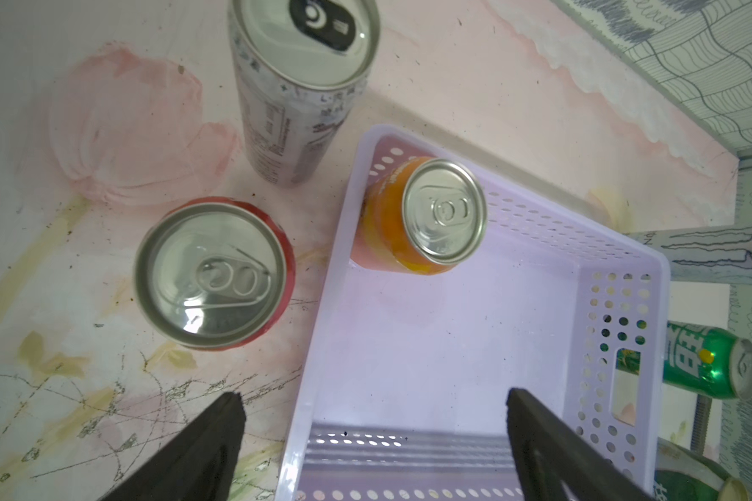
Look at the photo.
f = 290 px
Query: Imagine arms parked at each side of the frame. Which arm, right or left, would need to stretch more to reach the red can seen at 214,265?
Result: right
Query: Wiping the photo from its right edge toward its left edge, which gets reached sooner, the orange can seen at 423,214 or the red can seen at 214,265?
Result: the orange can
Query: To set a cup down as far from the slim can seen at 711,362 as possible, which side of the image should it go on, right or left?
Result: left
Query: Suppose a caption reads 'the slim can seen at 711,362 appears on the right side of the orange can seen at 423,214'. Is the caption correct?
Result: yes
Query: With a depth crop keeping only points farther than some threshold, which of the silver-white can seen at 301,43 or the slim can seen at 711,362 could be kept while the other is removed?
Result: the slim can
